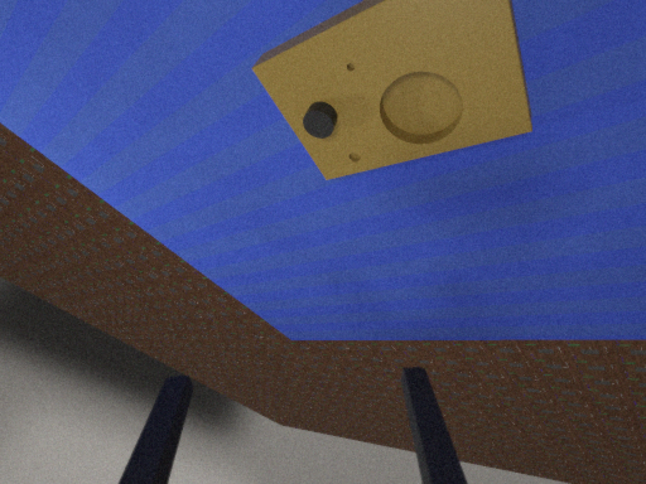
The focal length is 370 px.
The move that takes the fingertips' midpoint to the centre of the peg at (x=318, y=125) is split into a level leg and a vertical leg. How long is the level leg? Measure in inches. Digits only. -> 2
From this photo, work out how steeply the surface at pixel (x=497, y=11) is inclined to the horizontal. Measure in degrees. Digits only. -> 0
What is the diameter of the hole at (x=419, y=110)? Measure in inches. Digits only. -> 2
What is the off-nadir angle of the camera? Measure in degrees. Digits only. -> 56
